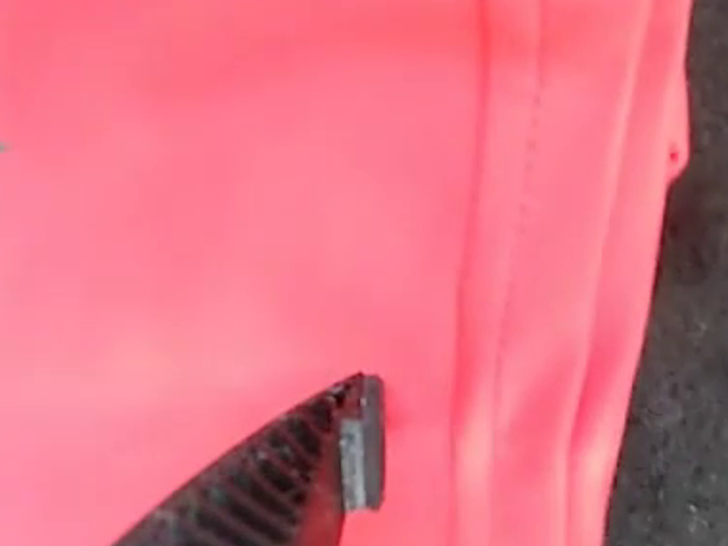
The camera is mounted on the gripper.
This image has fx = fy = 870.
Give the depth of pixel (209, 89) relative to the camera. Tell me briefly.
Maybe 133 mm.
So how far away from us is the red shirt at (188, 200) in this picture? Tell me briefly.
About 138 mm.
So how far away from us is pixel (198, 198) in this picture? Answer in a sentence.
I'd estimate 137 mm.
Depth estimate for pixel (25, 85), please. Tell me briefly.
About 135 mm.
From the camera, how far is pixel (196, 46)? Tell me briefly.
About 132 mm from the camera.
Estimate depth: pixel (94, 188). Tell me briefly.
About 138 mm.
